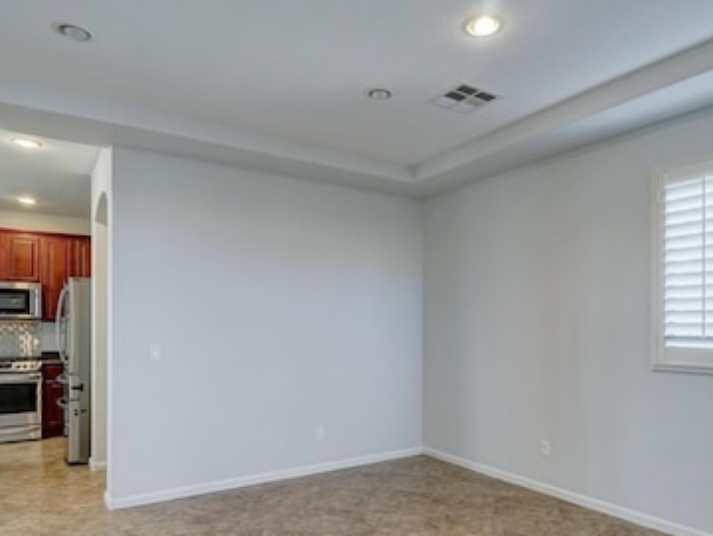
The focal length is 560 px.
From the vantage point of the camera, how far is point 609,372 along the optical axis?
3693 mm

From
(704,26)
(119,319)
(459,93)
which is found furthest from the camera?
(119,319)

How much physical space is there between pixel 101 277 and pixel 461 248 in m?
3.38

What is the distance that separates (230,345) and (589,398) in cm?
283

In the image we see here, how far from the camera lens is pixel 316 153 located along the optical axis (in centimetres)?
461

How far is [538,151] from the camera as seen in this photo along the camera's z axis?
4.12 meters

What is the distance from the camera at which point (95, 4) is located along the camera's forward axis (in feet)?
8.98

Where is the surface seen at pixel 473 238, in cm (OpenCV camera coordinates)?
(108, -25, 503)

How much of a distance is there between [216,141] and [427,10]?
6.72 ft

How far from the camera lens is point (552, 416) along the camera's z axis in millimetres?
4099

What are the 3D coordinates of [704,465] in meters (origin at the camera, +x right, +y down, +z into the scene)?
(2.10, 1.19, 3.06)

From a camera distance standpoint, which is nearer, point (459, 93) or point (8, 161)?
point (459, 93)

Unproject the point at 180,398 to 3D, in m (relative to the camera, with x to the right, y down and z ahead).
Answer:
(-1.33, 1.02, 4.33)

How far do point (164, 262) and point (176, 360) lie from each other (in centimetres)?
75

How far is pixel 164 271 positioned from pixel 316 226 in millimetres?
1376

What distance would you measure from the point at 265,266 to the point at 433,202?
71.6 inches

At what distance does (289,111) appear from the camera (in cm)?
389

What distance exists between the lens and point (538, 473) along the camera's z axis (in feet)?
13.7

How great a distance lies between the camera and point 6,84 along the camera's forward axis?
11.5ft

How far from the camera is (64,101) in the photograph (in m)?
3.67

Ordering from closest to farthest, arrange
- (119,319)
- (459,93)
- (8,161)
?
(459,93) → (119,319) → (8,161)

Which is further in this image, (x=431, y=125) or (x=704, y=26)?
(x=431, y=125)
